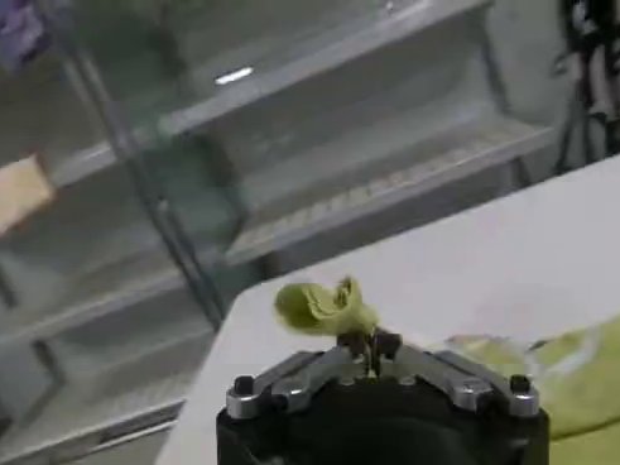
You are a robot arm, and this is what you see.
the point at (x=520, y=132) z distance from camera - 40.2 in.
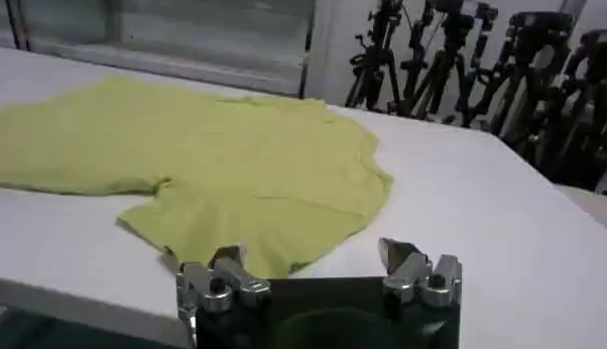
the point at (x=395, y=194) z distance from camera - 15.8 in.
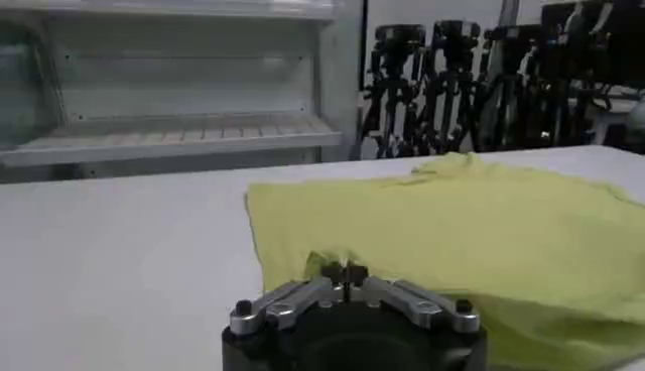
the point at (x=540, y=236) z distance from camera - 14.2 in.
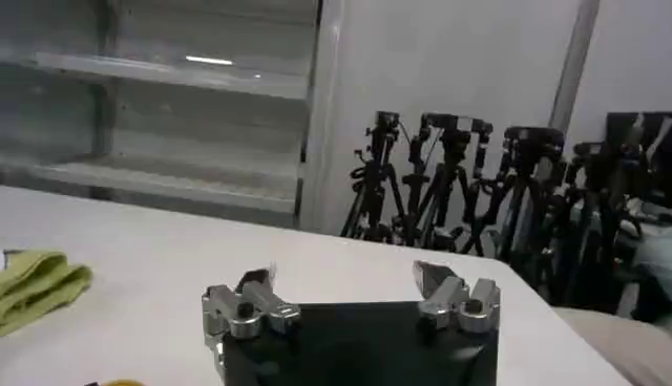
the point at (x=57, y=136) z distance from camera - 49.8 in.
